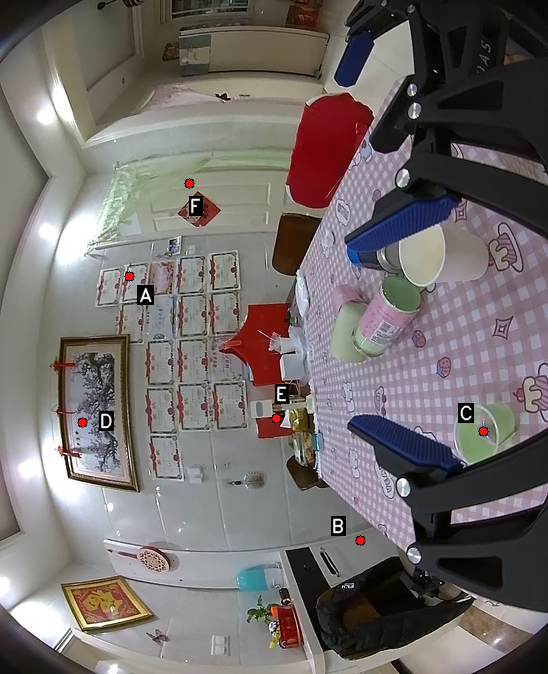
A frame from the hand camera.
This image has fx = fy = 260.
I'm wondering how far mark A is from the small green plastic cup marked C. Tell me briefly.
Just about 1.81 m.
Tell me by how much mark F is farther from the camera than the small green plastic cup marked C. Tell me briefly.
1.74 m more distance.
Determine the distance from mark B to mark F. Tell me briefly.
3.03 m
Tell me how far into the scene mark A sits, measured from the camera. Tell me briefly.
1.45 m.
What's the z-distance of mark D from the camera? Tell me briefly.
Around 1.19 m.
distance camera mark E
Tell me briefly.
Close to 1.24 m.
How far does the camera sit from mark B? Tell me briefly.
Maybe 1.15 m.
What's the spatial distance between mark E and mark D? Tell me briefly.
About 1.22 m apart.
